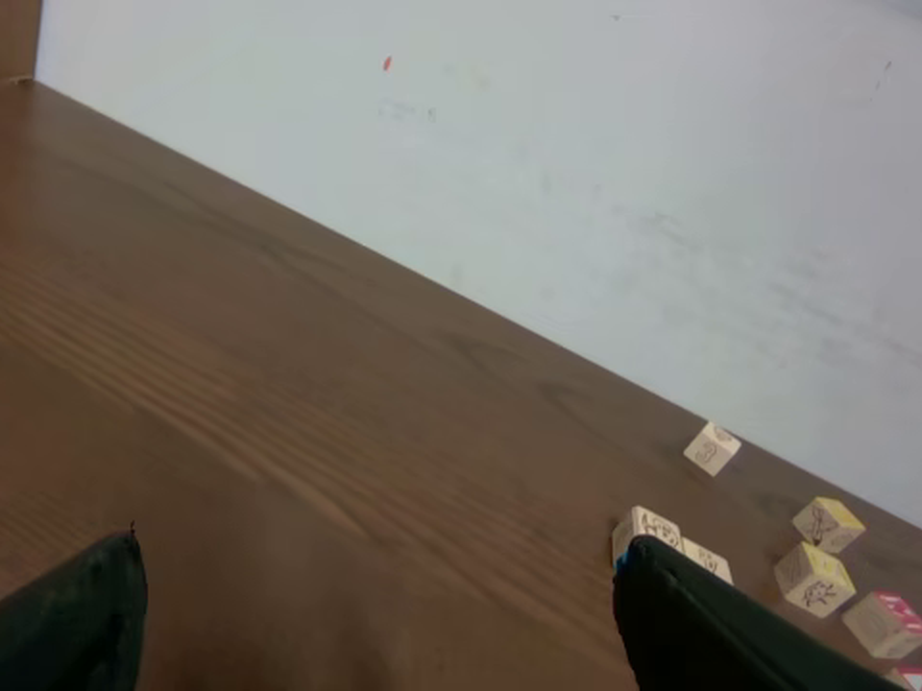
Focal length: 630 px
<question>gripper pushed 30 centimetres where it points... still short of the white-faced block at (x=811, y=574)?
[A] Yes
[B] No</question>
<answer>B</answer>
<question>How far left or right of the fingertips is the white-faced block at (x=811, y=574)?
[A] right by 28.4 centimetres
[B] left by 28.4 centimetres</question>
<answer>A</answer>
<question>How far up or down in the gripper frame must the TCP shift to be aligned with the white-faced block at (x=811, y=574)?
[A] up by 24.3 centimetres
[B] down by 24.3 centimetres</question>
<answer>B</answer>
